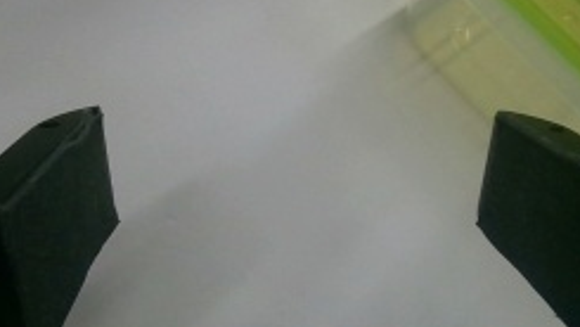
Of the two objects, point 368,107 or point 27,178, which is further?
point 368,107

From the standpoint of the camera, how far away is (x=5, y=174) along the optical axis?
7.1 centimetres

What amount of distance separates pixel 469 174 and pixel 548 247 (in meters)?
0.077

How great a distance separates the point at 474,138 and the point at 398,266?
0.182 feet

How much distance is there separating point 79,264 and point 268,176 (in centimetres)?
6.6

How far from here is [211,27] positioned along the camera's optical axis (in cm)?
15.7

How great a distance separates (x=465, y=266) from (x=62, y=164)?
116mm

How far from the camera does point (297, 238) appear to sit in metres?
0.138

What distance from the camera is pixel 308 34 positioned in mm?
169

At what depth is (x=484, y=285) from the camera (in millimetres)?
151

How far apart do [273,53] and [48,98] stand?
68mm

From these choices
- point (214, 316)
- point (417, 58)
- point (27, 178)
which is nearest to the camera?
point (27, 178)

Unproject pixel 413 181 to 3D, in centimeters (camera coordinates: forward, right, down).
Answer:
(15.8, 3.7, 0.5)

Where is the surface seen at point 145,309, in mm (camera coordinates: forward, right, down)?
(118, -34, 34)

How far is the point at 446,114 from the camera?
17.3cm

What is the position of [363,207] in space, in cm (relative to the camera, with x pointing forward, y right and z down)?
(14.8, 2.1, 1.2)

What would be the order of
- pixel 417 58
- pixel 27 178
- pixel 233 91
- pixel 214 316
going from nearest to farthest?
pixel 27 178
pixel 214 316
pixel 233 91
pixel 417 58

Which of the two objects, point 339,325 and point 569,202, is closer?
point 569,202

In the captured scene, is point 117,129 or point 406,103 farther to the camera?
point 406,103

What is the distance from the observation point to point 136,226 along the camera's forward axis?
0.412 feet

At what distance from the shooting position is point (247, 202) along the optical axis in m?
0.138

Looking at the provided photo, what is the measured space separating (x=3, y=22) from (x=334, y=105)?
98mm

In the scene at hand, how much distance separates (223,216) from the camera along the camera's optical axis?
0.439 feet
